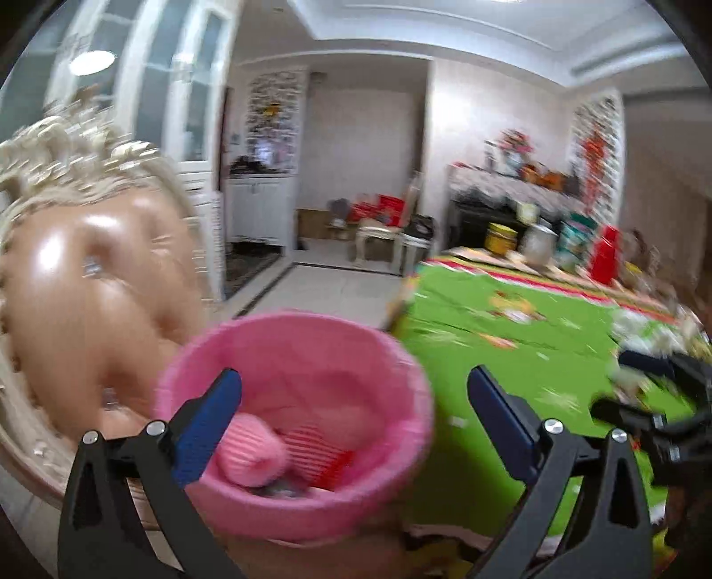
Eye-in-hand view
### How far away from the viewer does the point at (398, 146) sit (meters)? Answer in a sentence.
From the viewpoint of this photo, the point at (398, 146) is 3.51m away.

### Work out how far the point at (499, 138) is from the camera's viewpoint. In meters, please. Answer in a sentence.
The distance from the camera to the point at (499, 138) is 2.30m.

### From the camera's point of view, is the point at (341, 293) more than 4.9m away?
No

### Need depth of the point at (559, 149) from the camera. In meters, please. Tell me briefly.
The scene depth at the point at (559, 149) is 2.19m.

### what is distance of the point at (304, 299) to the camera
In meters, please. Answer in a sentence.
The camera sees the point at (304, 299) at a depth of 2.21m.

